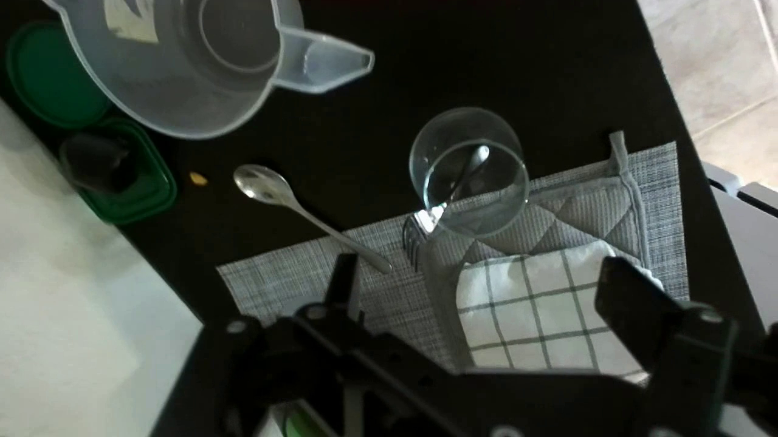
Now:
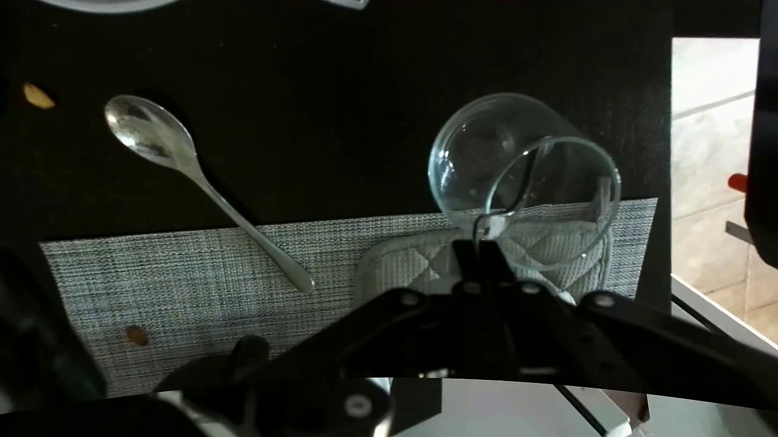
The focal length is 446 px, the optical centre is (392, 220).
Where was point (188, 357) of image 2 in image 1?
hidden
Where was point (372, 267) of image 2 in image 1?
[431, 247]
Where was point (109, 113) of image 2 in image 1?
[236, 178]
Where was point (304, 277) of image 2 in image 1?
[383, 263]
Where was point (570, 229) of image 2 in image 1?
[592, 187]
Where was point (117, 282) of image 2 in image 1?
[264, 286]
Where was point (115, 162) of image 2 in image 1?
[246, 208]
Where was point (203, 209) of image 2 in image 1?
[305, 227]
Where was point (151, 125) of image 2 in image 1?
[261, 180]
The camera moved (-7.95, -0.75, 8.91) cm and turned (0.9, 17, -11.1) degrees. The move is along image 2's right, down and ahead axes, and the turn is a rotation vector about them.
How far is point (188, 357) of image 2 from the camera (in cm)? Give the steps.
Same point in image 1: hidden, so can't triangulate
Depth by eye ≈ 34.1 cm
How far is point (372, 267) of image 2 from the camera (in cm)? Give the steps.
Same point in image 1: (431, 247)
Lens distortion: small
With the camera's turn undone = (431, 247) rotated by (-0.9, -17, 11.1) degrees = (291, 249)
Parallax in x = 291 - 372 = -81 px
Pixels from centre = 291 - 392 = -101 px
Depth = (focal length · move right - pixels from centre · move ahead) / parallax = (446 · (-7.95) - (-101) · 8.91) / (-81) = (-3545.7 - (-899.91)) / (-81) = -2645.79 / (-81) = 32.7 cm
